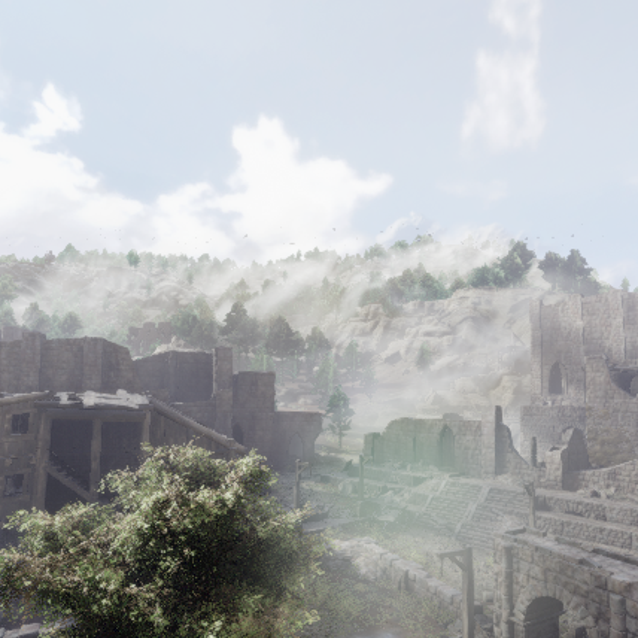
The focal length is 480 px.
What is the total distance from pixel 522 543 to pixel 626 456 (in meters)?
30.3

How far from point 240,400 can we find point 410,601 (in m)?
33.9

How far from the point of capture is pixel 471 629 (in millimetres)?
16703

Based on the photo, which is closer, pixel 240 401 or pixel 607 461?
pixel 607 461

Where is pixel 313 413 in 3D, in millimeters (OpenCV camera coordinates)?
(-456, 11507, 55713)

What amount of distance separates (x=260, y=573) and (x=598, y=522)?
2729 cm

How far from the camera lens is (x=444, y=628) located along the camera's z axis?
795 inches

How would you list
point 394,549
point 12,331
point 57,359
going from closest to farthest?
point 394,549 < point 57,359 < point 12,331

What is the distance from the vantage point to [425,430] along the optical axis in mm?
45170

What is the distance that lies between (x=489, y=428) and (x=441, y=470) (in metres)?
6.53

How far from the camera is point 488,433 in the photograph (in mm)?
40008

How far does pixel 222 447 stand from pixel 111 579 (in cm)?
2017

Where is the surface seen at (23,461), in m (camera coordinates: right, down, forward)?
(-13.99, 6.93, 23.15)

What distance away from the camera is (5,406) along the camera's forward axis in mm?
23320

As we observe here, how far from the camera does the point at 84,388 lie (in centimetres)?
3776

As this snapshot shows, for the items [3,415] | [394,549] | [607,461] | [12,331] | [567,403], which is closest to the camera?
[3,415]

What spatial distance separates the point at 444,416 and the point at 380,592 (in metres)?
38.8

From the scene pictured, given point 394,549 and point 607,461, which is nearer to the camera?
point 394,549

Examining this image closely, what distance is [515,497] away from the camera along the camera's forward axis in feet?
111

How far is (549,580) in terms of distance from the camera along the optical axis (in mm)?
16354

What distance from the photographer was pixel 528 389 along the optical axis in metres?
75.6

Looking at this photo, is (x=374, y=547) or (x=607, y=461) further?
(x=607, y=461)

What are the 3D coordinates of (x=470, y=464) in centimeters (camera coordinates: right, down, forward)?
(1364, 1324, 4110)
